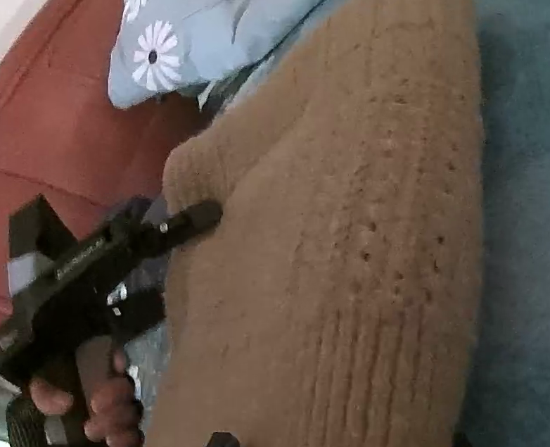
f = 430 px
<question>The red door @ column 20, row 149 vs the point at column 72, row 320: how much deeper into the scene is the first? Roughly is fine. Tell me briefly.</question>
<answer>Roughly 65 cm farther from the camera.</answer>
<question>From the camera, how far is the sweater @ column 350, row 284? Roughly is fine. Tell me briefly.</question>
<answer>Maybe 11 cm.</answer>
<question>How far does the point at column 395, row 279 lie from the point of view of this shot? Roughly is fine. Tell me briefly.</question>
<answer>About 10 cm from the camera.</answer>
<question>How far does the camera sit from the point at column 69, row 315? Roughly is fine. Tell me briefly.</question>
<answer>Approximately 23 cm.</answer>
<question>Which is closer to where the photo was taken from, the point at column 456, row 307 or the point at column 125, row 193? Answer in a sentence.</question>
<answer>It looks like the point at column 456, row 307 is nearer.</answer>
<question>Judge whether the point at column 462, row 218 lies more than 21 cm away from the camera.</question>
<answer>no</answer>
